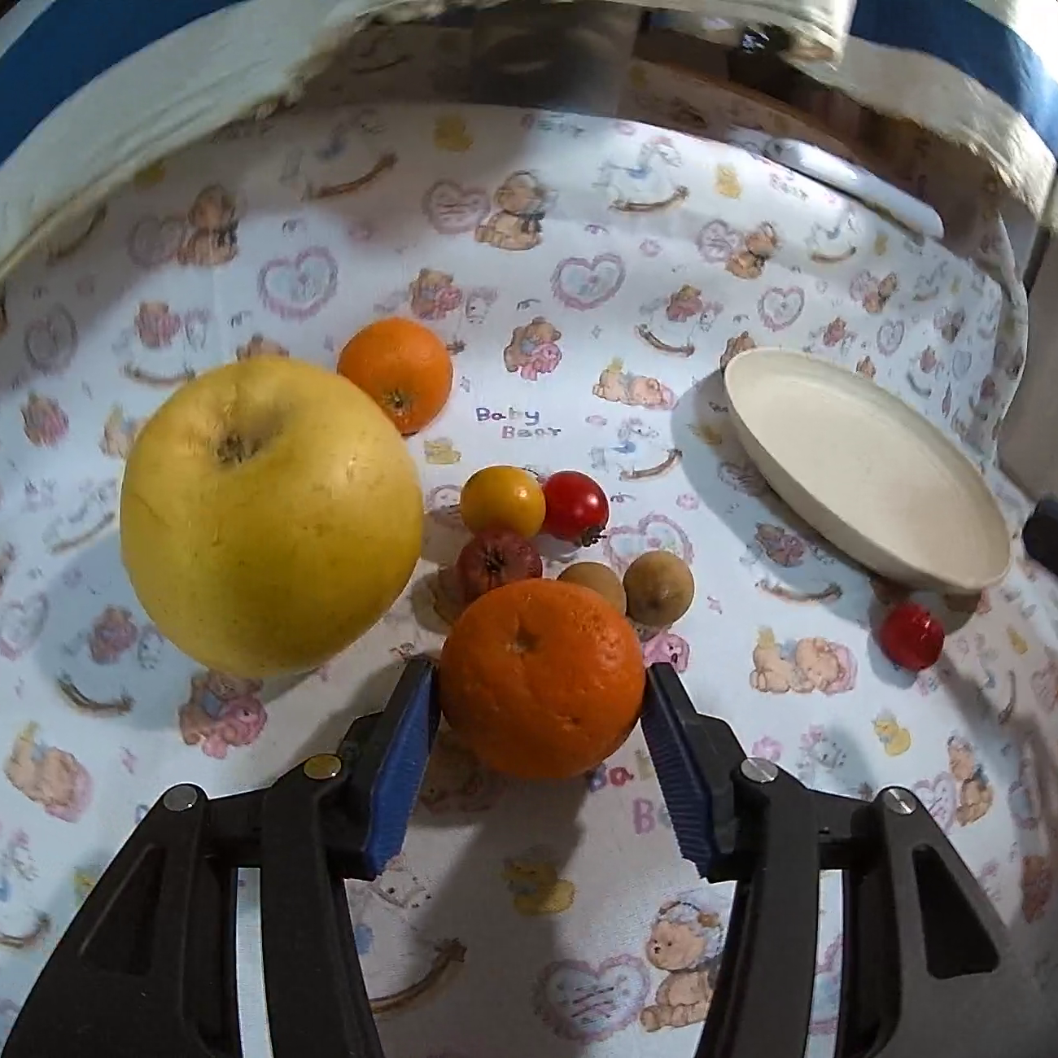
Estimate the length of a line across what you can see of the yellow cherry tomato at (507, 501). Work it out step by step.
Real span ≈ 2.9 cm
Opposite edges: (459, 497), (545, 505)
Span in pixels = sqrt((545 - 459)^2 + (505 - 497)^2) = 86 px
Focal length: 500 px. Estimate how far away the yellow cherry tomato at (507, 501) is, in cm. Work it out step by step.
Depth = focal length * real span / span in pixels = 500 * 2.9 / 86 = 16.9 cm
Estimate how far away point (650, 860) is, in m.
0.110
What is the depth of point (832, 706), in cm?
14.4
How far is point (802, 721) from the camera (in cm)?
14.0
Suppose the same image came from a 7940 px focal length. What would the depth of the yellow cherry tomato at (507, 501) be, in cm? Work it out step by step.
Depth = focal length * real span / span in pixels = 7940 * 2.9 / 86 = 267.7 cm
